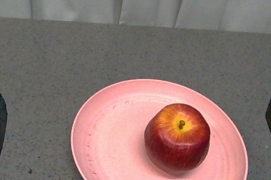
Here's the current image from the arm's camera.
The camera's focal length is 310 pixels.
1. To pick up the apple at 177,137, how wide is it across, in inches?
Measured across, the apple at 177,137 comes to 3.1 inches.
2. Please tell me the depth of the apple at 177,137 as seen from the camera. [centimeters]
Measured from the camera, the apple at 177,137 is 35.7 centimeters away.
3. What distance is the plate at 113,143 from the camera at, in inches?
The plate at 113,143 sits 16.7 inches from the camera.
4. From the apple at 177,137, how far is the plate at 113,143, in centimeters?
Measured point to point, the apple at 177,137 and the plate at 113,143 are 10.2 centimeters apart.
